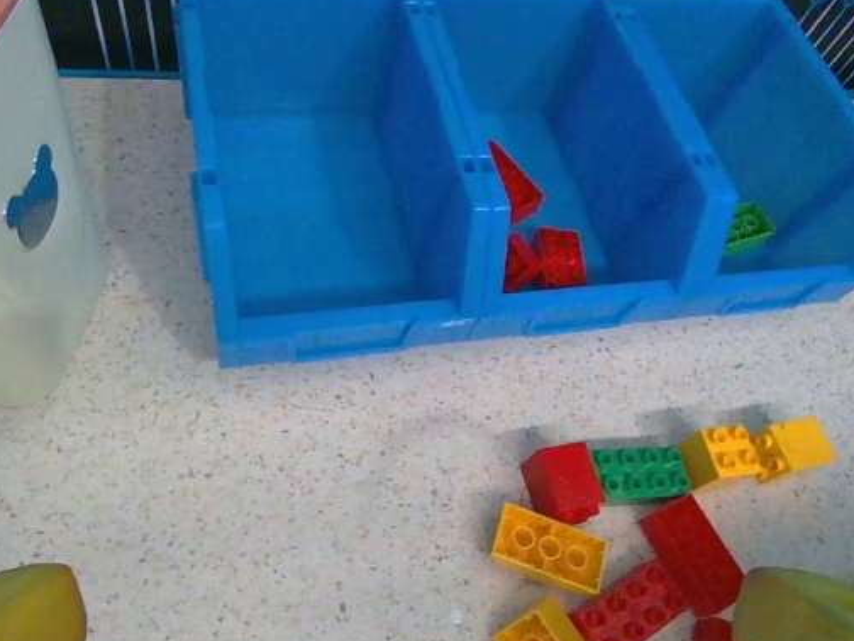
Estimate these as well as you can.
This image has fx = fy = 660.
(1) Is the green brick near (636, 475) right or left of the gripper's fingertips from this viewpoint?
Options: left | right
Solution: right
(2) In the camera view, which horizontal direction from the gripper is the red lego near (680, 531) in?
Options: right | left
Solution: right
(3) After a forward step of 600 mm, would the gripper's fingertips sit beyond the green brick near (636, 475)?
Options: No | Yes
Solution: Yes
